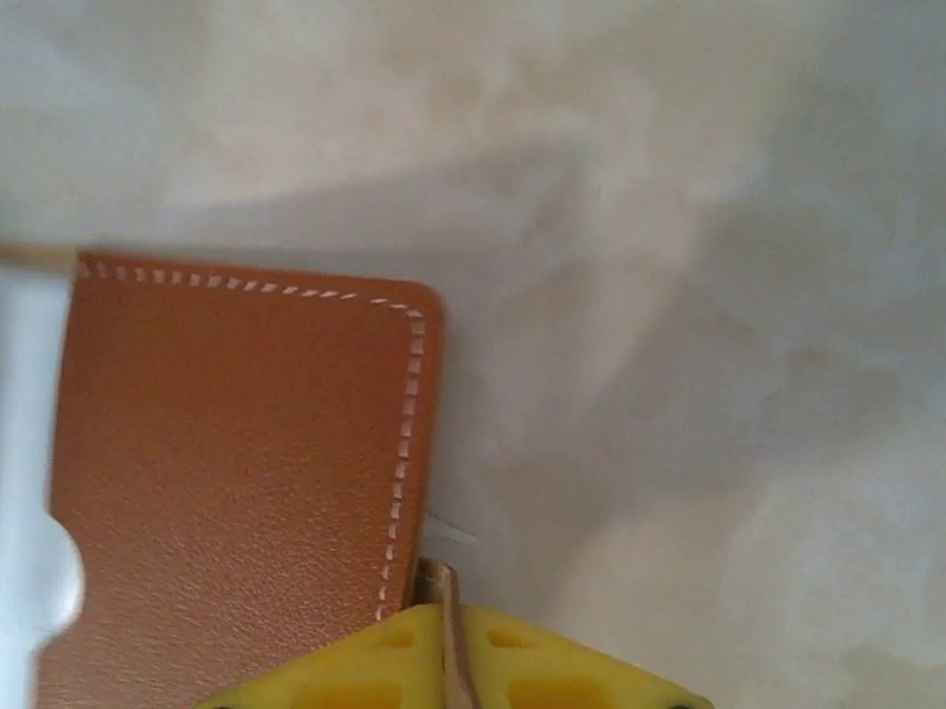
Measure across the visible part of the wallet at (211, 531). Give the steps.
True size ≈ 5.9 cm
Opposite edges: (56, 516), (417, 551)
Size in pixels = sqrt((417 - 56)^2 + (551 - 516)^2) = 363 px
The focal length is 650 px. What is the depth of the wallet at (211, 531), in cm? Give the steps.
Distance from the camera = focal length * true size / size in pixels = 650 * 5.9 / 363 = 10.6 cm
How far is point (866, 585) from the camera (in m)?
0.103
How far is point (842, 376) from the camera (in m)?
0.101
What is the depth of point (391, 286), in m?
0.098
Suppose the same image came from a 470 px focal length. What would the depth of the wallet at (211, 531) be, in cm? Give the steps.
Distance from the camera = focal length * true size / size in pixels = 470 * 5.9 / 363 = 7.6 cm
